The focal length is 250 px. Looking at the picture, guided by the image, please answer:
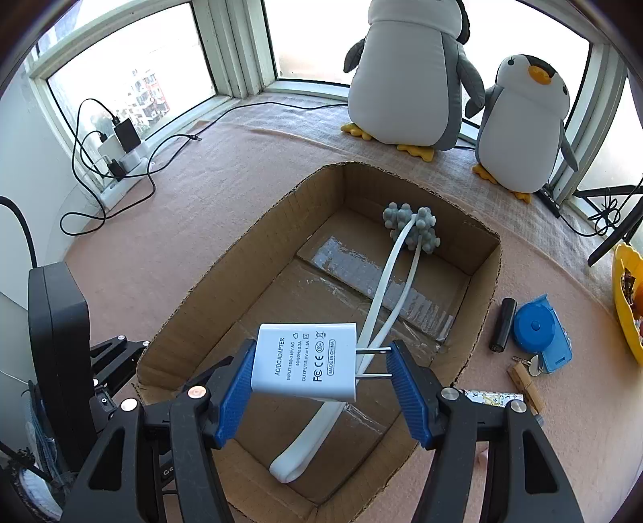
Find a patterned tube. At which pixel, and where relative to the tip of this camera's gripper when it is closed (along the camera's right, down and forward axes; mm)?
(494, 397), offset (142, 61, 24)

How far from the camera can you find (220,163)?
1.102 feet

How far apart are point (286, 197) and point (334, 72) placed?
43.8 cm

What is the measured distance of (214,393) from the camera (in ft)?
0.244

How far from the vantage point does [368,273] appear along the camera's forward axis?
218mm

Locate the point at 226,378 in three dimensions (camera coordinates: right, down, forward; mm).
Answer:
(-36, 37, 83)

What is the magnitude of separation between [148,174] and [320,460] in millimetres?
493

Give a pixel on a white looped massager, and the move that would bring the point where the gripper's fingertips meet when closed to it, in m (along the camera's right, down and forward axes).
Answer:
[380, 289], offset (0.037, -0.030, 0.034)

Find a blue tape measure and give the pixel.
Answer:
[537,328]

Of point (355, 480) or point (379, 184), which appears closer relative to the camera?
point (355, 480)

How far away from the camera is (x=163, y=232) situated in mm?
279

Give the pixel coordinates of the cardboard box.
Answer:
(257, 225)

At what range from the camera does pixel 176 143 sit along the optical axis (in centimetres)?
40.2

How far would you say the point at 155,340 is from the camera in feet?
0.467

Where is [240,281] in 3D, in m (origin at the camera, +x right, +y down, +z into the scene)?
(-0.067, 0.001, 0.193)

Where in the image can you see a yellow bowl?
(624, 308)

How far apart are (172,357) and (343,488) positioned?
0.163 metres

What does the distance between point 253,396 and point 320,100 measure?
536mm

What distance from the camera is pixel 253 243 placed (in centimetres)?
18.7

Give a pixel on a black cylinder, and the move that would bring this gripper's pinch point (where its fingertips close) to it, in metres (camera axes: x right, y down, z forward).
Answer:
[502, 324], offset (0.161, 0.004, 0.049)

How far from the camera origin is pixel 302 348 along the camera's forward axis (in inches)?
4.12

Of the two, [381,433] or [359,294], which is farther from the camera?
[359,294]

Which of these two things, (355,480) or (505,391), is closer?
(355,480)
